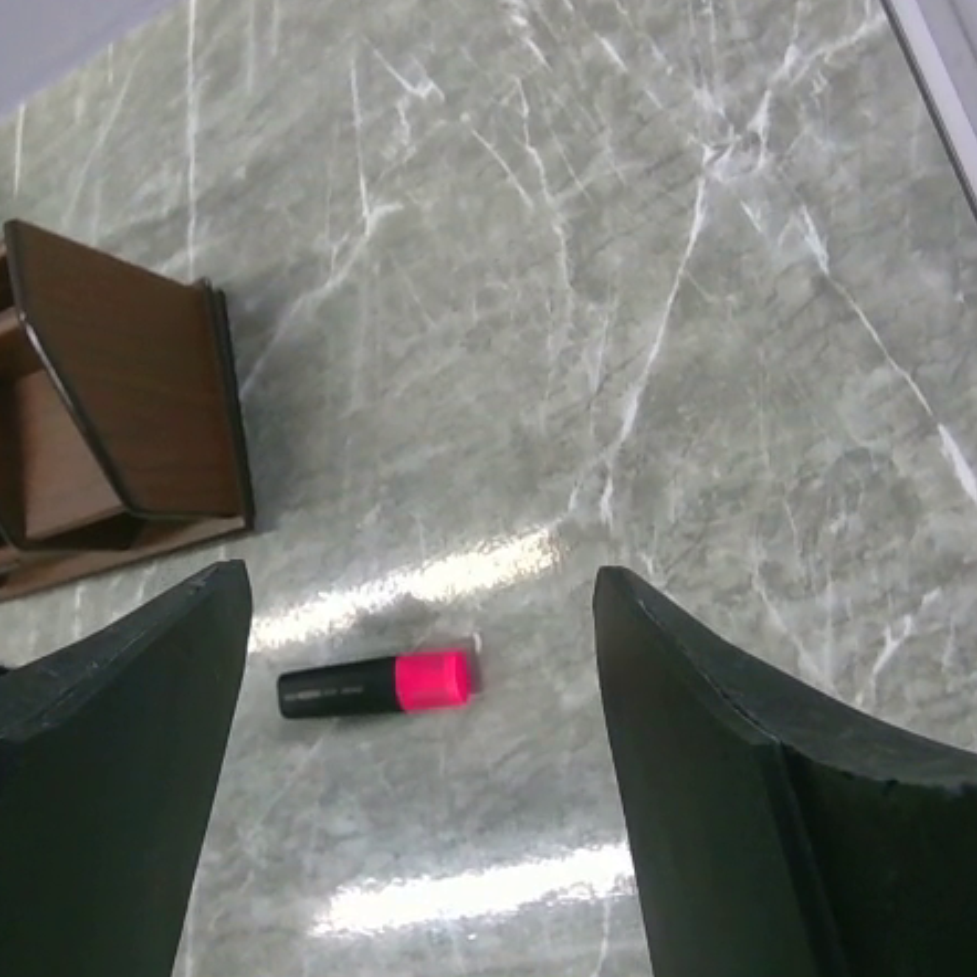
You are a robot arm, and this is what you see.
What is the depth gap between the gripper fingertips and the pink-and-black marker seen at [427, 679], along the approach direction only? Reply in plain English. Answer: Depth-wise, along the approach, the pink-and-black marker seen at [427, 679] lies in front of the fingers by 10.8 centimeters.
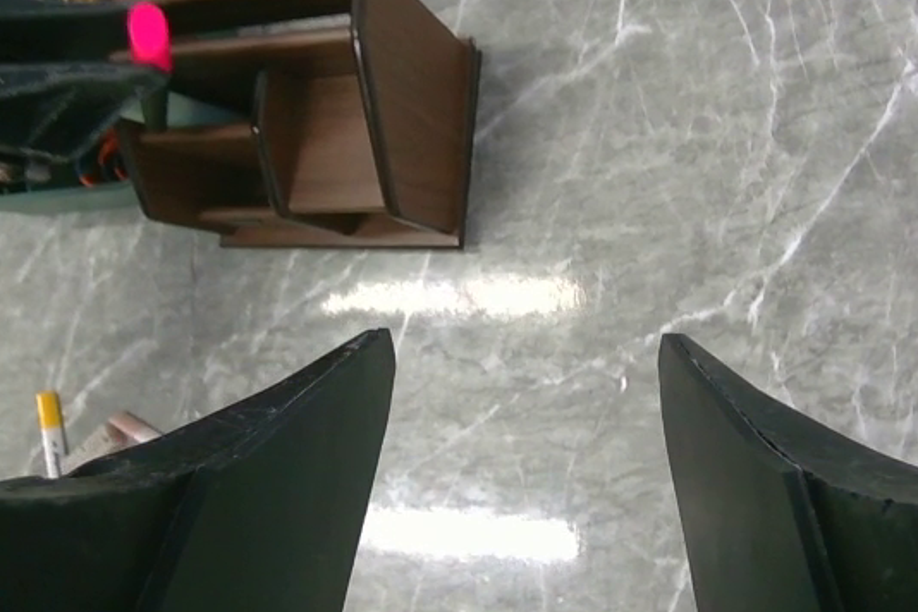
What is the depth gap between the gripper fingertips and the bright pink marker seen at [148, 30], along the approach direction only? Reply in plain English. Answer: Depth-wise, along the approach, the bright pink marker seen at [148, 30] lies in front of the fingers by 20.3 centimeters.
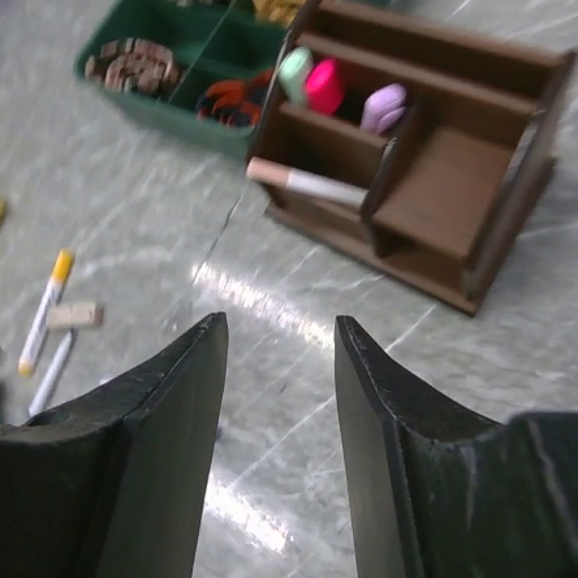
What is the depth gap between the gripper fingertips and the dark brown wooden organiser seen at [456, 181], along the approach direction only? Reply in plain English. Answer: Depth-wise, along the approach, the dark brown wooden organiser seen at [456, 181] lies in front of the fingers by 17.7 centimeters.
